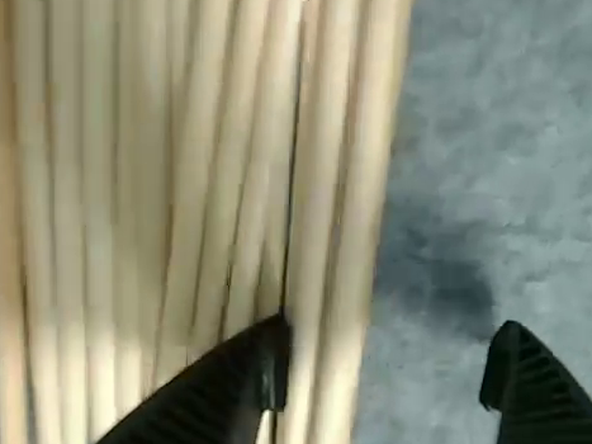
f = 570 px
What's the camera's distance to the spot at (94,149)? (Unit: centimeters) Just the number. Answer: 11.1
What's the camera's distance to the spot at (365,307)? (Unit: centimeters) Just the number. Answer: 11.5
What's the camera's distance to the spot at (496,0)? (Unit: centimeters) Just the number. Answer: 10.5
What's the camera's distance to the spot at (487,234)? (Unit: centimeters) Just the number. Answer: 11.7
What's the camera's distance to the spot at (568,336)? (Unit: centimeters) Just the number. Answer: 12.3
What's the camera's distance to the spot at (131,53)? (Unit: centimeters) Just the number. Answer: 10.7
